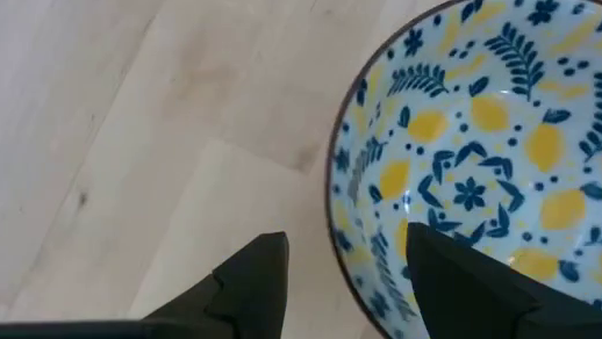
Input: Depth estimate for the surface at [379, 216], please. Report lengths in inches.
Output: 5.5 inches
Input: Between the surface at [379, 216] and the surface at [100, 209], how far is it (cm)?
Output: 12.4 centimetres
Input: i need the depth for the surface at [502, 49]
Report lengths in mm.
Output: 127 millimetres
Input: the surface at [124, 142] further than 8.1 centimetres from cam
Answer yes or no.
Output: yes
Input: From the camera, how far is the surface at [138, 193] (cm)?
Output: 17.1 centimetres
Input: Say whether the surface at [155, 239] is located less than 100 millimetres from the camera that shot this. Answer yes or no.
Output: no
